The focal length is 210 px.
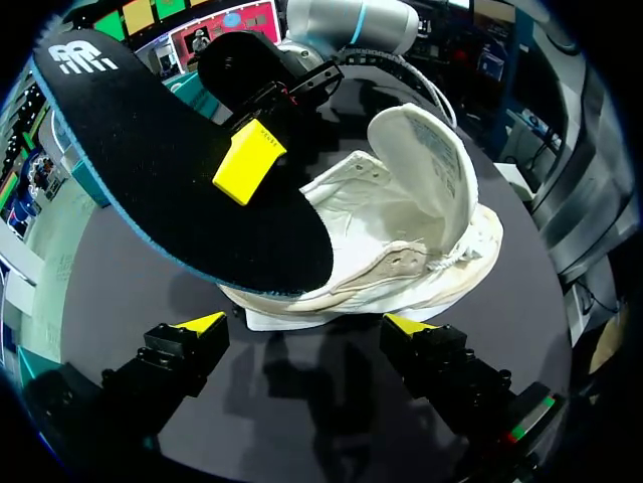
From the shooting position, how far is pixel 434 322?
0.572 ft

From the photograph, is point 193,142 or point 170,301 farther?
point 170,301

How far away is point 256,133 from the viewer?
0.308ft

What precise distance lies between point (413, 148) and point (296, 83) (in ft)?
0.320

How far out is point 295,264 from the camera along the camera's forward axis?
11.7cm

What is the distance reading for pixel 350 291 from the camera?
115mm

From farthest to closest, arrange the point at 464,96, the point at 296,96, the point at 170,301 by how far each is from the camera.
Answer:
the point at 464,96
the point at 170,301
the point at 296,96

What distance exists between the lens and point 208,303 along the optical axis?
0.204 m

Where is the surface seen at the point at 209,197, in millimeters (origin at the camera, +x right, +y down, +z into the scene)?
(-46, -19, 84)

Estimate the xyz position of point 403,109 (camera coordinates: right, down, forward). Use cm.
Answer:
(4.1, -6.0, 7.8)

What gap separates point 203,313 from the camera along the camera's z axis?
198mm

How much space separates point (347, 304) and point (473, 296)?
0.169 metres

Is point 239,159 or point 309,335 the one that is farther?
point 309,335

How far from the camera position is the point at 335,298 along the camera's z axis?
0.116 meters

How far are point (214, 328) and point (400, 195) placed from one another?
161 mm

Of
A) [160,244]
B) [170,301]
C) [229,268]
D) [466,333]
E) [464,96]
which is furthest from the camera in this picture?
[464,96]

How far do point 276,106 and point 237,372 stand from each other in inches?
8.78

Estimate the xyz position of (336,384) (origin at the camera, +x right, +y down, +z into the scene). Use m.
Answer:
(0.019, 0.127, 0.157)

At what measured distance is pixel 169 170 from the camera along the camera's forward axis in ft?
0.224

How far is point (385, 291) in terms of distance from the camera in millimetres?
119

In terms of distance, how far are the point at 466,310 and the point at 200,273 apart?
0.777 ft

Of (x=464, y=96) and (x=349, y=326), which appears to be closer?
(x=349, y=326)

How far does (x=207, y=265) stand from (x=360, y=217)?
141 mm
